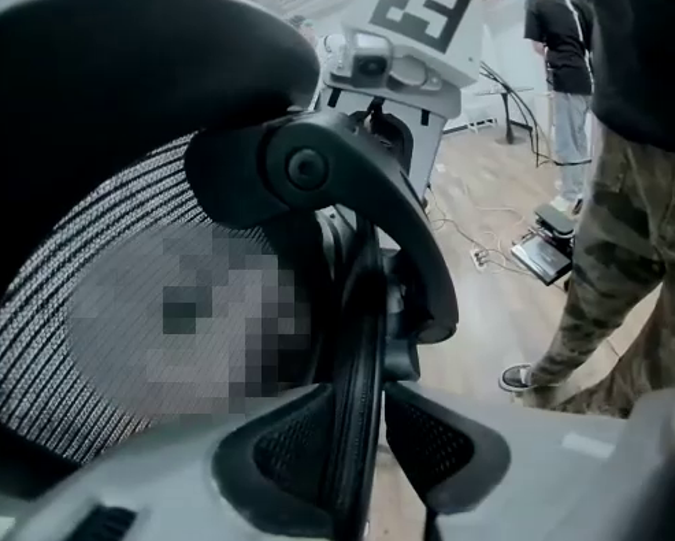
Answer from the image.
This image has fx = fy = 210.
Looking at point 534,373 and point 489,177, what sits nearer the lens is point 534,373.
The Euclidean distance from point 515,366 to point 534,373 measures 9.0 cm.
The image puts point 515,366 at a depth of 62.6 cm.
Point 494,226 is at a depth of 117.2 cm.
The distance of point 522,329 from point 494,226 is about 77.8 cm.
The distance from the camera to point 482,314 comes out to 85.2 cm.
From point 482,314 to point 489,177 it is 150.4 cm.
